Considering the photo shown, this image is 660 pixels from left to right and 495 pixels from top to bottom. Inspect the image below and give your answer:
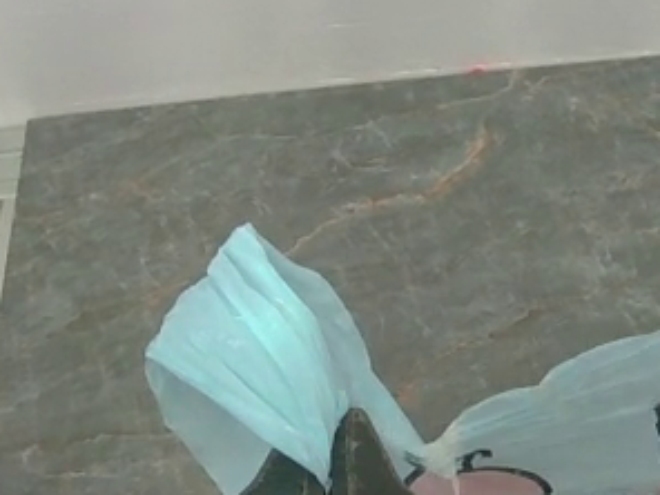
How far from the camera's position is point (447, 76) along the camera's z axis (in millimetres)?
674

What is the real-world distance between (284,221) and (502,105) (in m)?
0.19

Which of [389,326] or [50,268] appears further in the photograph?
[50,268]

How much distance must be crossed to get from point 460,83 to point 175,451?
347 mm

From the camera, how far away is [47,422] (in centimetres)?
52.8

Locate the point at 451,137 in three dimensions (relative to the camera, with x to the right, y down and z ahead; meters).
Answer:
(0.088, -0.079, 0.638)

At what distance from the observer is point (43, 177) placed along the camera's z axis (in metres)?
0.65

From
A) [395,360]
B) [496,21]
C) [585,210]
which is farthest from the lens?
[496,21]

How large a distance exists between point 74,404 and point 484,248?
0.920 ft

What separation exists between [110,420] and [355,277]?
179 mm

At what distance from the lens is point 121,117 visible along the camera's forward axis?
0.68 metres

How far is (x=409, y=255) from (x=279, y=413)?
17.79 inches

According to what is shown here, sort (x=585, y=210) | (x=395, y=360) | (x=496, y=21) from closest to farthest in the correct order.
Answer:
1. (x=395, y=360)
2. (x=585, y=210)
3. (x=496, y=21)

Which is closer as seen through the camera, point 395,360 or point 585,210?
point 395,360

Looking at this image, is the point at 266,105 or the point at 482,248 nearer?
the point at 482,248

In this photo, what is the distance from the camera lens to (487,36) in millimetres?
655

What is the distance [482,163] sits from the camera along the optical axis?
0.62m

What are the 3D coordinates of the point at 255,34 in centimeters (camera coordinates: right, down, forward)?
(-5.3, -15.2, 64.4)

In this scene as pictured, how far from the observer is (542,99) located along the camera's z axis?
25.74 inches

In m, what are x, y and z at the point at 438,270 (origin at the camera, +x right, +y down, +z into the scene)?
(0.071, 0.016, 0.572)

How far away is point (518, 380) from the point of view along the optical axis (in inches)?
20.47

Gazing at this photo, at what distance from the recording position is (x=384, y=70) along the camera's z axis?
67.4cm

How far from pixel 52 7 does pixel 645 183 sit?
0.42 metres
